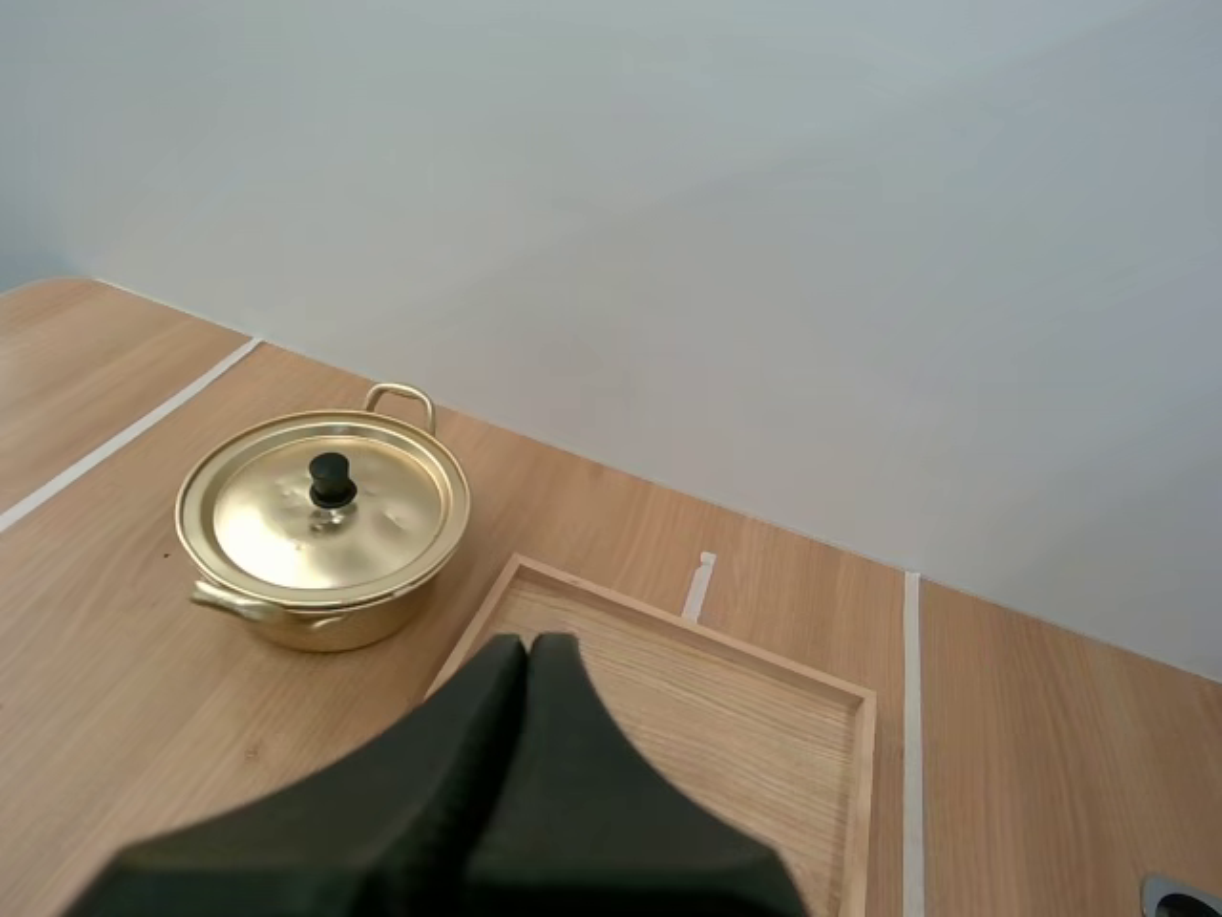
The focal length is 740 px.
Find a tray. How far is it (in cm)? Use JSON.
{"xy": [757, 734], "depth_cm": 45.7}
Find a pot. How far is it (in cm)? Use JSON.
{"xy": [325, 514], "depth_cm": 43.7}
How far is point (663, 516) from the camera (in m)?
0.60
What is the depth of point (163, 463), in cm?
54.2
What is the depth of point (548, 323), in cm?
56.6
